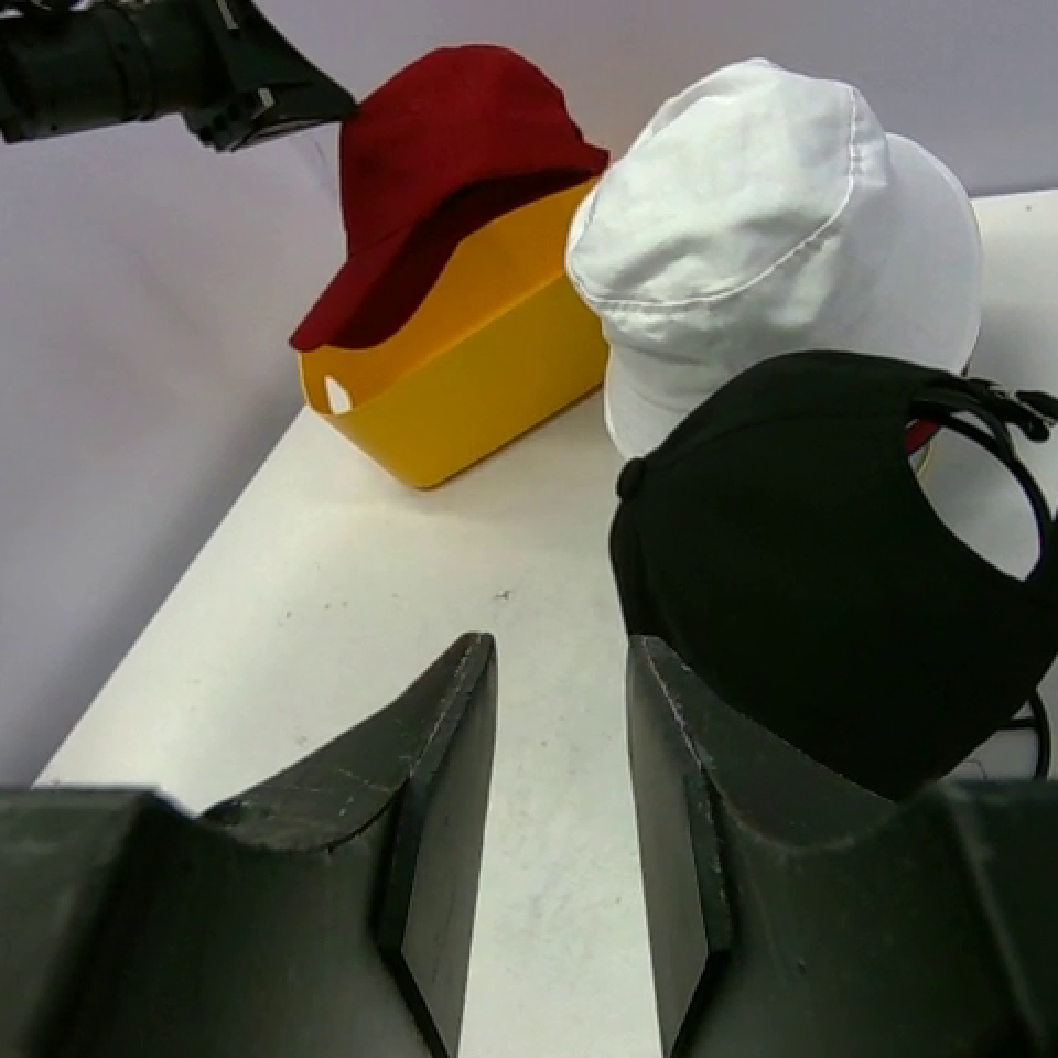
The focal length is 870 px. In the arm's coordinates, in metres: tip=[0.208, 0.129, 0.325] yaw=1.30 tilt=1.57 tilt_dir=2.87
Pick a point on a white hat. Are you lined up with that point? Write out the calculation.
White hat: at (765, 225)
Going straight down, the gripper lands at: (910, 1004)
Gap right in the picture ≈ 0.044 m (as if seen from straight overhead; perspective puts the point's pixel left of the landing spot)
Gap up in the picture ≈ 0.268 m
Picture right, in the arm's axes = (cos(yaw), sin(yaw)) = (cos(1.30), sin(1.30)) = (0.267, 0.964)
Picture up, in the arm's axes = (-sin(yaw), cos(yaw)) = (-0.964, 0.267)
Move = gap right × picture right + gap up × picture up = 0.044 × (0.267, 0.964) + 0.268 × (-0.964, 0.267) = (-0.247, 0.114) m
Goal = tip + move = (0.208, 0.129) + (-0.247, 0.114) = (-0.039, 0.243) m
Distance to move = √((-0.247)² + 0.114²) = 0.272 m
Lined up (within 0.02 m)? 0.272 ≥ 0.02, so no
